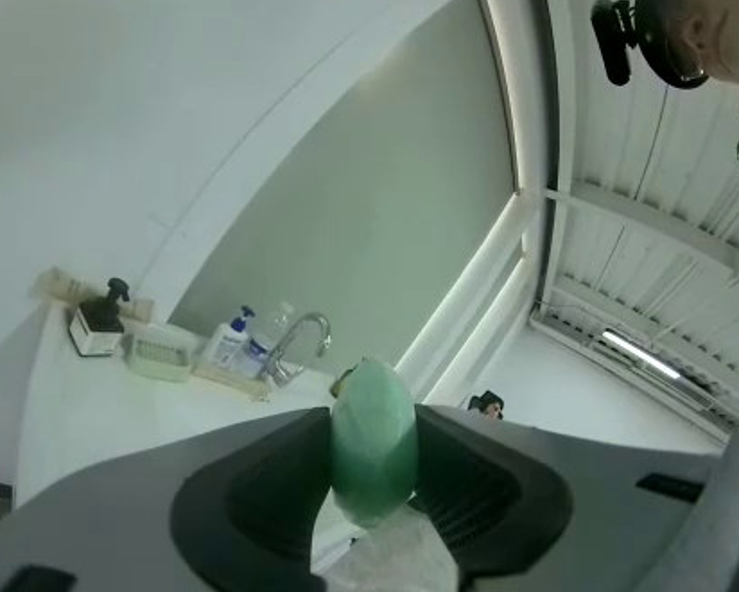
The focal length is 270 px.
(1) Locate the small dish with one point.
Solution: (158, 350)
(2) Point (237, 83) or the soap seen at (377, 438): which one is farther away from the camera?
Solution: Point (237, 83).
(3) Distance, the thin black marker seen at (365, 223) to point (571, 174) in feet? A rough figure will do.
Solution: Thin black marker not found.
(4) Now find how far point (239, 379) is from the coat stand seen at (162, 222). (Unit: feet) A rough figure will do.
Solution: Not in this picture.
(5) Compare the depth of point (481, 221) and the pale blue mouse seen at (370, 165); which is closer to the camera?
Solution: Not in frame.
